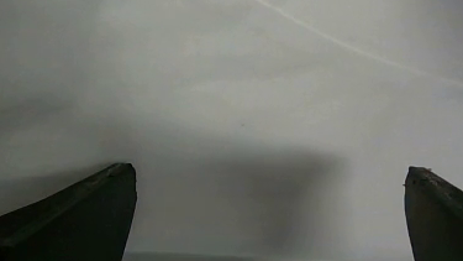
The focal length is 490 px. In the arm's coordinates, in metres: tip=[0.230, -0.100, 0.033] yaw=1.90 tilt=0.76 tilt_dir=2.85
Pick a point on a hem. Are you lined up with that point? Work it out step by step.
Hem: at (269, 251)
Where the gripper would land, going straight down: (240, 156)
Gap right in the picture ≈ 0.011 m
Gap up in the picture ≈ -0.042 m
Picture right, in the arm's axes = (cos(yaw), sin(yaw)) = (cos(1.90), sin(1.90)) = (-0.323, 0.946)
Picture up, in the arm's axes = (-sin(yaw), cos(yaw)) = (-0.946, -0.323)
Move = gap right * picture right + gap up * picture up = 0.011 * (-0.323, 0.946) + (-0.042) * (-0.946, -0.323) = (0.036, 0.024) m
Goal = tip + move = (0.230, -0.100) + (0.036, 0.024) = (0.266, -0.076) m
Distance to move = sqrt(0.036^2 + 0.024^2) = 0.043 m
Lined up (within 0.02 m)? 0.043 >= 0.02, so no
